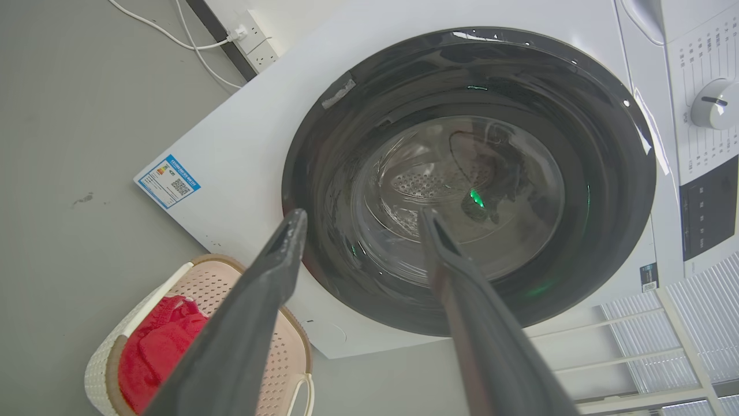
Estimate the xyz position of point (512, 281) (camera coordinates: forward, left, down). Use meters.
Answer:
(0.460, -0.237, 0.138)

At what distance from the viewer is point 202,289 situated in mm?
501

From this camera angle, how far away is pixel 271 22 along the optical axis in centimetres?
88.3

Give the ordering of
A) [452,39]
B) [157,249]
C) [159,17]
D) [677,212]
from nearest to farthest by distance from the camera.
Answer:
1. [452,39]
2. [677,212]
3. [157,249]
4. [159,17]

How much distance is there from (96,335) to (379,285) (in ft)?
1.421

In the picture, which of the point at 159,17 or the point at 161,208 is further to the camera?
the point at 159,17

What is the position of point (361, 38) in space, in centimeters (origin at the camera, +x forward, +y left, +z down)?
(32.3, 0.7, -18.2)

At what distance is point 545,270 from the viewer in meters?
0.430

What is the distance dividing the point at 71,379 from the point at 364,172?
48.7cm

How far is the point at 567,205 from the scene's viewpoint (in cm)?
37.7

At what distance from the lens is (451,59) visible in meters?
0.299

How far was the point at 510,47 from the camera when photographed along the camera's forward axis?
0.931 feet

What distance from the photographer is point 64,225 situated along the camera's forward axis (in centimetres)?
41.1

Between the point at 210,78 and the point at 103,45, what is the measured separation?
0.260 m

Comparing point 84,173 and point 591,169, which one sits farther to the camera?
point 84,173

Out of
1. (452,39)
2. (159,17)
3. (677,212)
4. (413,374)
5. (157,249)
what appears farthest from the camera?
(413,374)

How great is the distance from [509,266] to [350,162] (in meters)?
0.314

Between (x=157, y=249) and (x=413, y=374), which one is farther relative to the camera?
(x=413, y=374)

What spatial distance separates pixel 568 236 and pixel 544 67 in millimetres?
238

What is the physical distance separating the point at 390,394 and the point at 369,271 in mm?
649

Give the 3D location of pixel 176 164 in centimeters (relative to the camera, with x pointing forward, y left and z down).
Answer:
(47.3, 32.4, -5.4)

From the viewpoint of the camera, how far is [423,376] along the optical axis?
3.573 feet

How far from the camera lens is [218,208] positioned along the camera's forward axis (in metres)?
0.506
